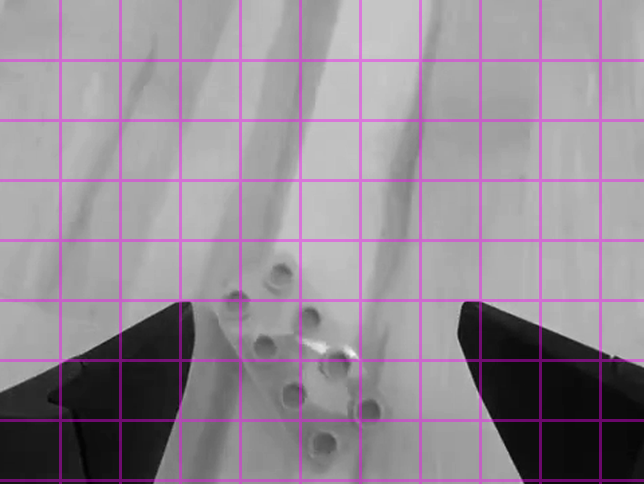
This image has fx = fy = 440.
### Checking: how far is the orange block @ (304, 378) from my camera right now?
~5.0 inches

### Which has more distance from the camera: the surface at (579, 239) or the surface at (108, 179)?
The surface at (579, 239)

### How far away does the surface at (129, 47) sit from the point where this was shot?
~6.8 inches

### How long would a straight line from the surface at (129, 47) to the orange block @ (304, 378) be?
~5.8 inches

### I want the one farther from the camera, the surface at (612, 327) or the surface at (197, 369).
The surface at (612, 327)

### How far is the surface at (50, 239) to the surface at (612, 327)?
~8.2 inches

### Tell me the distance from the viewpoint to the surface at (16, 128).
~6.1 inches

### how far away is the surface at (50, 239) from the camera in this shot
~5.7 inches

